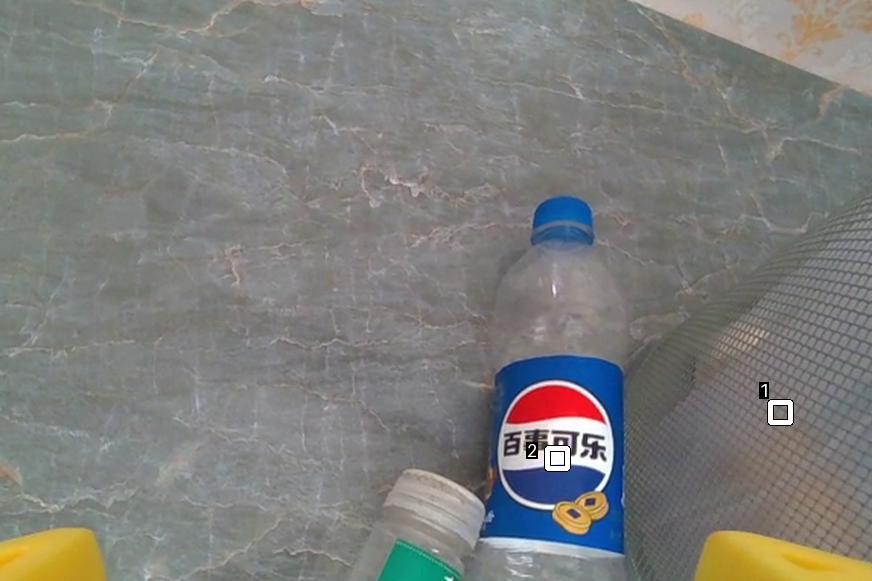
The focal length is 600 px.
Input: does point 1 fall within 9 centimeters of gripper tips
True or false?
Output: False.
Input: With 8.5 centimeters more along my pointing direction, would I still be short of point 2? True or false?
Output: True.
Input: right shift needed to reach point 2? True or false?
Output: True.
